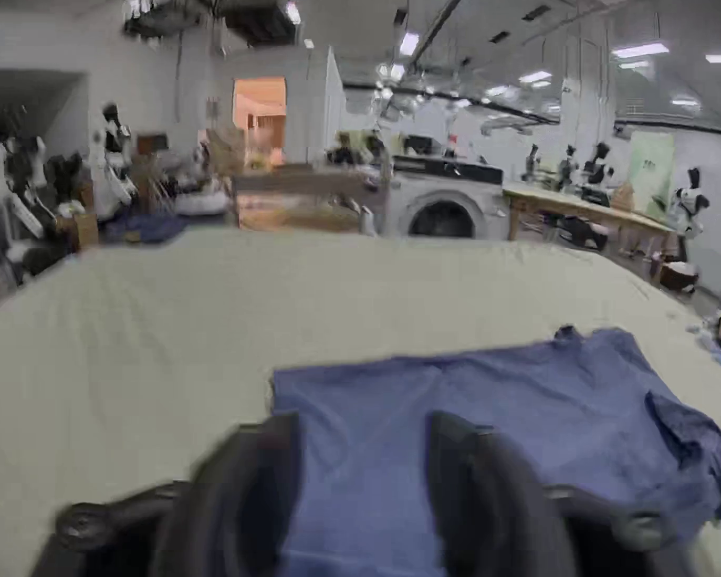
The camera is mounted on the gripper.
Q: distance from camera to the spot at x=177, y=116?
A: 4469 mm
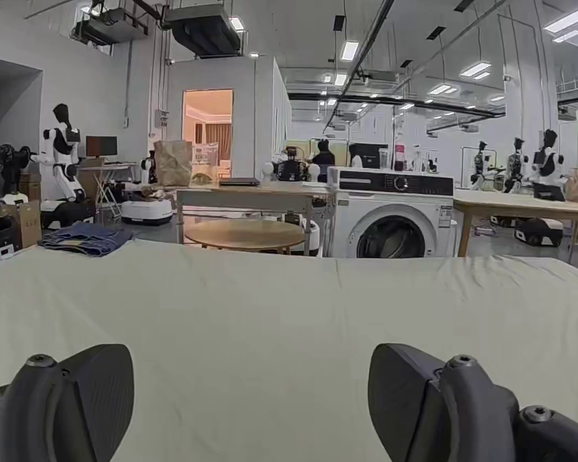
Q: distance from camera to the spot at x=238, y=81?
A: 5820 mm
